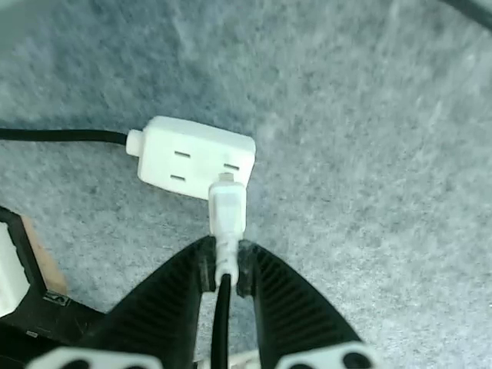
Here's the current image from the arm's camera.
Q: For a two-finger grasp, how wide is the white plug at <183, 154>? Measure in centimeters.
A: I'd say 3.3 cm.
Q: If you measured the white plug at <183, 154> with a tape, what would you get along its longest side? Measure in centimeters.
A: Looks like 5.7 cm.
